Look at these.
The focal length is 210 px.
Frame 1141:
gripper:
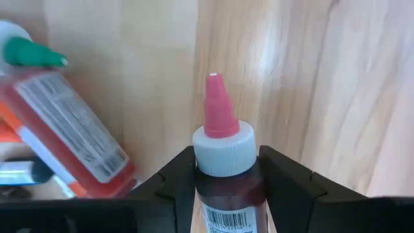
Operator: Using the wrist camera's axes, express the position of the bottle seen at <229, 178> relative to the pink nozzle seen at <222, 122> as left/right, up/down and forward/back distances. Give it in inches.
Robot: Right by 0.1in, down by 0.9in, forward by 0.0in.
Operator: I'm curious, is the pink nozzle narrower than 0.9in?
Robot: Yes.
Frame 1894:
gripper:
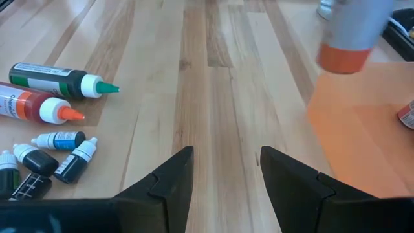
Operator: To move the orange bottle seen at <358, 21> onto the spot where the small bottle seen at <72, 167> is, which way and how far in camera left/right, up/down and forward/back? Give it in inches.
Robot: Left by 8.8in, down by 4.3in, forward by 2.2in.
